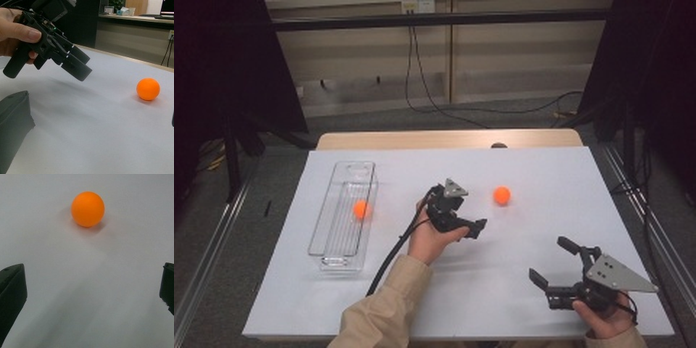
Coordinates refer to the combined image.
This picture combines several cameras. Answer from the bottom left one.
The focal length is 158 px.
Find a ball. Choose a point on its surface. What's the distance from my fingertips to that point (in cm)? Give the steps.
Where the fingertips would meet: at (91, 271), depth: about 11.4 cm
Ball: at (88, 209), depth: about 17.2 cm
Ahead = object depth - fingertip depth = 17.2 - 11.4 = 5.8 cm
Right of the fingertips: about 0.2 cm
Down from the fingertips: about -6.4 cm
Distance = sqrt(ahead^2 + right^2 + down^2) = sqrt(5.8^2 + 0.2^2 + (-6.4)^2) = 8.6 cm
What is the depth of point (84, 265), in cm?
16.6
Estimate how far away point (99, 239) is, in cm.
18.9
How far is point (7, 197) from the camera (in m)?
0.216
